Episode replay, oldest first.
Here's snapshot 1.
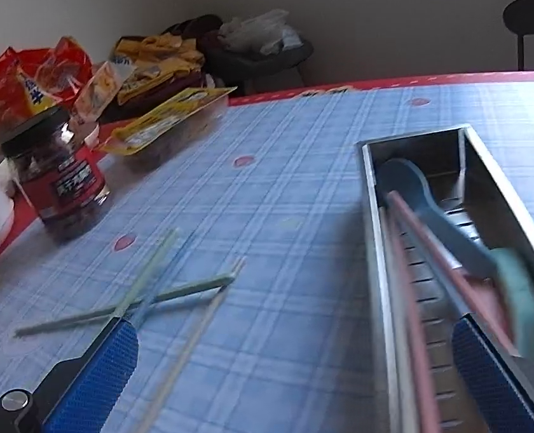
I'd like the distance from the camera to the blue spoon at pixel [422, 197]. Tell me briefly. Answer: I'd estimate 25.3 cm.
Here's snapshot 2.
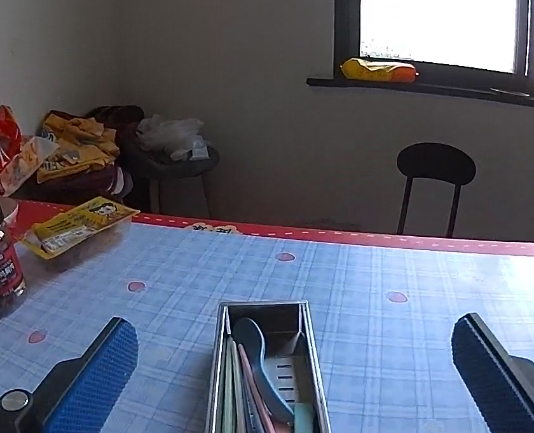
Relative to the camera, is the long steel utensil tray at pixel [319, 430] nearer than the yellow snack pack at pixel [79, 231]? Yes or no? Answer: yes
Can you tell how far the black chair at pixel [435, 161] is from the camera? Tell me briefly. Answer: It's about 107.8 cm away.
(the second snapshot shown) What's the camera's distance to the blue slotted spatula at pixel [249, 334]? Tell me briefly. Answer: It's 40.0 cm away.
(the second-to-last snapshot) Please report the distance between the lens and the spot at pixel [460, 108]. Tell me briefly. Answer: Roughly 39.8 cm.
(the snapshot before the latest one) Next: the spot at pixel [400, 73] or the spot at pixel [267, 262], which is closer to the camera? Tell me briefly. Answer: Should be the spot at pixel [267, 262].
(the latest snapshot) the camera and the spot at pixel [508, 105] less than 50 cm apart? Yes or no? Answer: no
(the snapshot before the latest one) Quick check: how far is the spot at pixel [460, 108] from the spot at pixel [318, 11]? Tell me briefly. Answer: About 92.4 cm.
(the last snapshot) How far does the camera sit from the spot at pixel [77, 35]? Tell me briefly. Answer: 113.3 cm, roughly.
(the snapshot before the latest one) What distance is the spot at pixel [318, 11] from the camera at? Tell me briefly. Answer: It's roughly 114.1 cm from the lens.
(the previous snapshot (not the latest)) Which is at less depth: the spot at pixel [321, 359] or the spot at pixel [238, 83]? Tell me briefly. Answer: The spot at pixel [321, 359], it seems.
